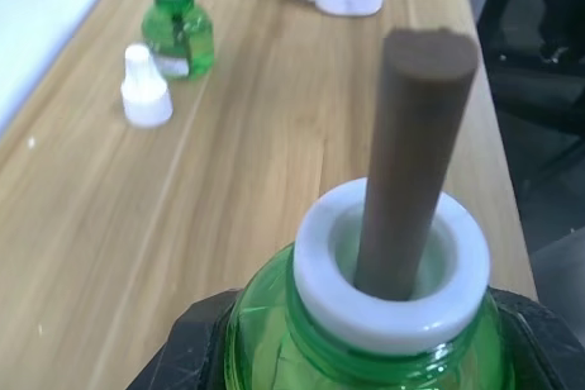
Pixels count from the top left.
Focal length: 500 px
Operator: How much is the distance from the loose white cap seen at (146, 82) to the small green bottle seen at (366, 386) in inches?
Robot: 9 inches
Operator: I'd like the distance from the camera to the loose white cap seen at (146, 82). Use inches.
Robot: 9 inches
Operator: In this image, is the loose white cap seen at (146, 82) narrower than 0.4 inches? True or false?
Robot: False
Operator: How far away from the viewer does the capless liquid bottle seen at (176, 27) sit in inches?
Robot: 10 inches
